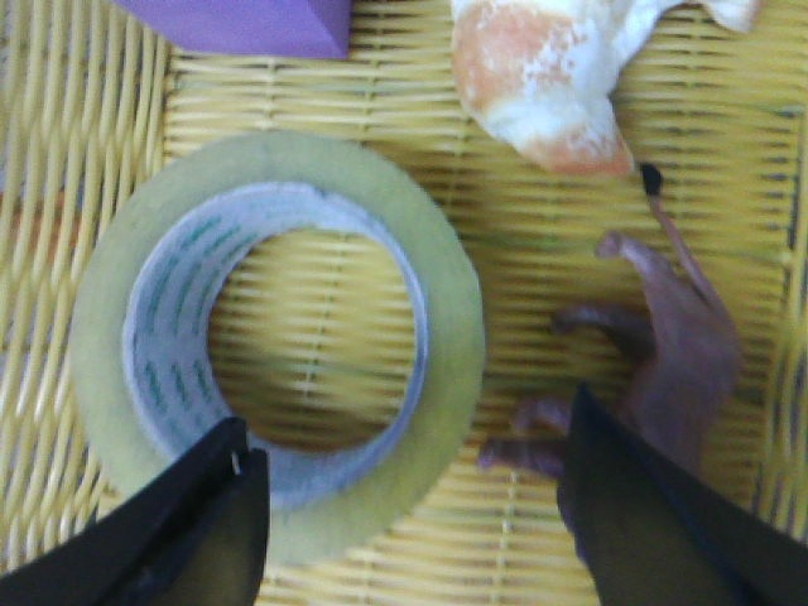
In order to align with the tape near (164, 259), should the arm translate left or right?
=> Left.
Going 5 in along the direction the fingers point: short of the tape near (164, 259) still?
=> No.
